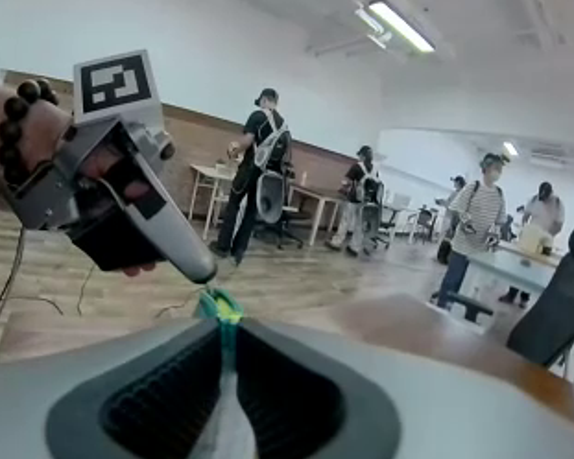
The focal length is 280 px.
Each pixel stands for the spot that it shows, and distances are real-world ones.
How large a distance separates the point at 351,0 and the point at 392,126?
2.733 meters

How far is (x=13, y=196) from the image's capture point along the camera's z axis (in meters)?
0.142

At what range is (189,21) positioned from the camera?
2547mm

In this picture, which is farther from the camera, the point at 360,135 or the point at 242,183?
the point at 360,135

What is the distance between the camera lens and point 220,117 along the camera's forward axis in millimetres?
3224

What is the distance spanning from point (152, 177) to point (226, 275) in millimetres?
2248

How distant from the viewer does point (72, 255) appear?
180.9cm

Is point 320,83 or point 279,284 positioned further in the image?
point 320,83

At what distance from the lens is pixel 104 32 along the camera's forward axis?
2094 mm

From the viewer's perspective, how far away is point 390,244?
520.9cm

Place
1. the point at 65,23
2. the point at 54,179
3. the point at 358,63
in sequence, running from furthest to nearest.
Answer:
1. the point at 358,63
2. the point at 65,23
3. the point at 54,179

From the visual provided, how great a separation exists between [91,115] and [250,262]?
2.648m

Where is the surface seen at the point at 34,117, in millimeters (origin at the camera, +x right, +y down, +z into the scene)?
(-195, -82, 148)

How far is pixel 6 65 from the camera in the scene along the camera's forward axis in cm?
163.6

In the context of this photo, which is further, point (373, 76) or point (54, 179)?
point (373, 76)

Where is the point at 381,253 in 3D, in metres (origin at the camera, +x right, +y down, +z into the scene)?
(1.476, 0.392, 4.429)

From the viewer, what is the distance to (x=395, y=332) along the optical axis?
0.637m

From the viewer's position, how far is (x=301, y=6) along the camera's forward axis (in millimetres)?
2927

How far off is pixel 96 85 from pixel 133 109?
39 millimetres

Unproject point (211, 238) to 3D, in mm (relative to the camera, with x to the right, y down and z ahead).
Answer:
(-818, 114, 2970)

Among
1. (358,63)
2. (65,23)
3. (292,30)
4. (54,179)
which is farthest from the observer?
(358,63)

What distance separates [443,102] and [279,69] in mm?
2542

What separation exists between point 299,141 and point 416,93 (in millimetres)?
2130
